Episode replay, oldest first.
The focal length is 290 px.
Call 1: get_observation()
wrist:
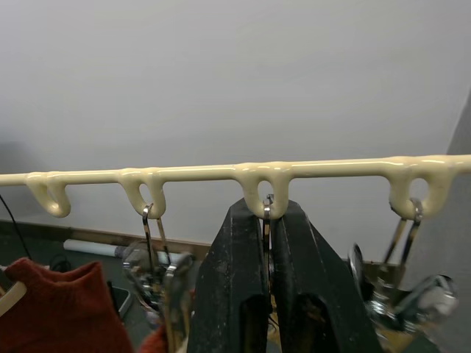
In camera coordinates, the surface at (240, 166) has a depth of 0.084 metres.
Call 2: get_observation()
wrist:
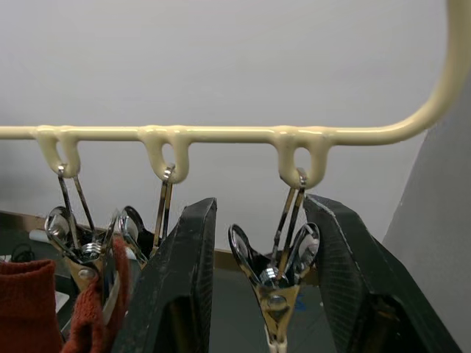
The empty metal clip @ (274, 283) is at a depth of 0.099 metres.
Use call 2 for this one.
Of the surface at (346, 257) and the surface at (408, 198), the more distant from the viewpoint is the surface at (408, 198).
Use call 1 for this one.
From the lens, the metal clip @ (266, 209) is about 0.082 metres away.
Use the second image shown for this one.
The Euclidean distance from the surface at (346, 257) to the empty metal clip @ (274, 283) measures 0.038 metres.
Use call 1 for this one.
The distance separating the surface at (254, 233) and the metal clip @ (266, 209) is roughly 0.010 metres.
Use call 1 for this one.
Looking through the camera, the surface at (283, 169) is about 0.081 metres away.
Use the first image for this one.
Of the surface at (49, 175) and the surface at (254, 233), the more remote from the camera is the surface at (49, 175).
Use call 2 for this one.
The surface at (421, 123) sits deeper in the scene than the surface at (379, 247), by 0.020 metres.
